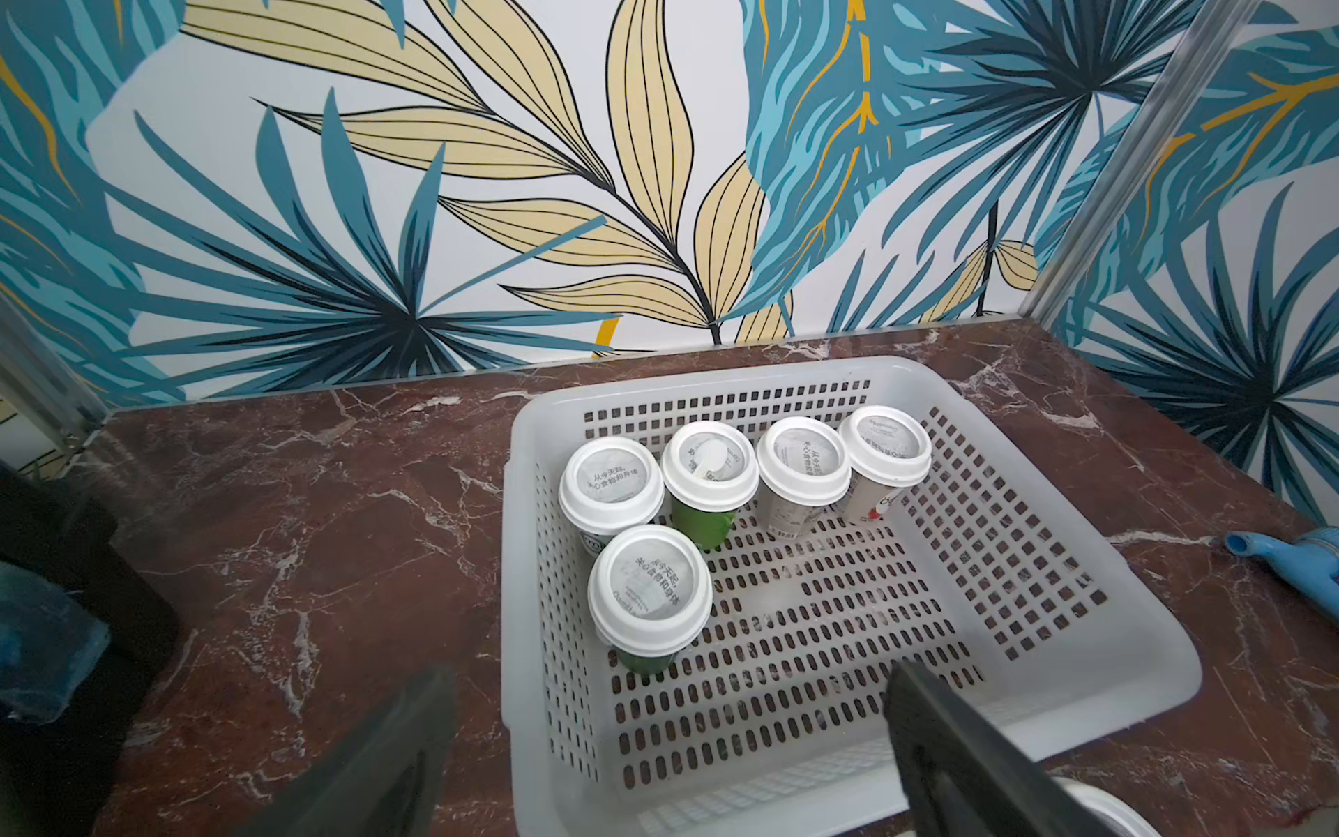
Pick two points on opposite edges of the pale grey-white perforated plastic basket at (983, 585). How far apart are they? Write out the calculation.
Actual size ≈ 35.6 cm
Edge pixels: (502, 627), (1129, 570)
Size in pixels = √((1129 − 502)² + (627 − 570)²) = 630 px
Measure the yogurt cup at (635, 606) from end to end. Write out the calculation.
Actual size ≈ 7.2 cm
Edge pixels: (603, 640), (695, 546)
Size in pixels = √((695 − 603)² + (640 − 546)²) = 132 px
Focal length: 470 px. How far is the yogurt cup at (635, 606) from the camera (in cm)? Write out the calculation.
Distance = focal length × actual size / size in pixels = 470 × 7.2 / 132 = 25.6 cm
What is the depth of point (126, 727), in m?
0.271
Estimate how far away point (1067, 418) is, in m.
0.546
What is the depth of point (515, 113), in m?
0.413
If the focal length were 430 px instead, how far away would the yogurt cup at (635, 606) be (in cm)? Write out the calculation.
Distance = focal length × actual size / size in pixels = 430 × 7.2 / 132 = 23.5 cm
